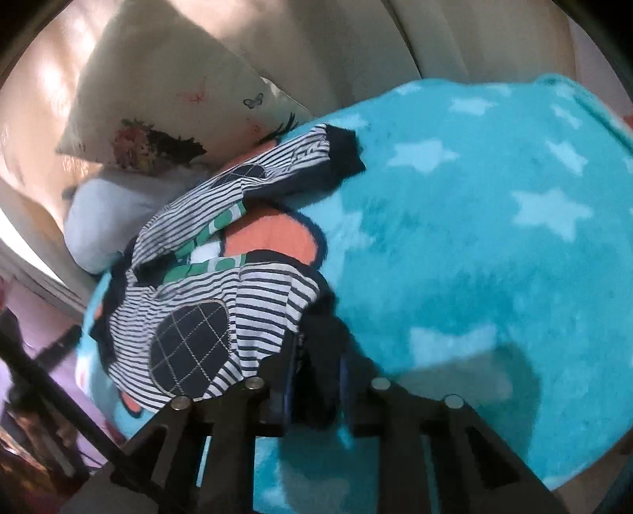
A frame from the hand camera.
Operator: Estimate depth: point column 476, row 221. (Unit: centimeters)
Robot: I'd estimate 11.7 cm.
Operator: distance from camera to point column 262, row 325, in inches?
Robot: That's 5.2 in.
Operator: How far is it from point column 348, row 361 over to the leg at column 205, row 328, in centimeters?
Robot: Best guess: 12.1 cm.
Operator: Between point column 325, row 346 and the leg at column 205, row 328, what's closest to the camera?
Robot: Looks like point column 325, row 346.
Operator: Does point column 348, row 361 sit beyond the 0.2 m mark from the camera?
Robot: No
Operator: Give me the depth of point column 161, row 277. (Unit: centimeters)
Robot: Roughly 25.0 cm.
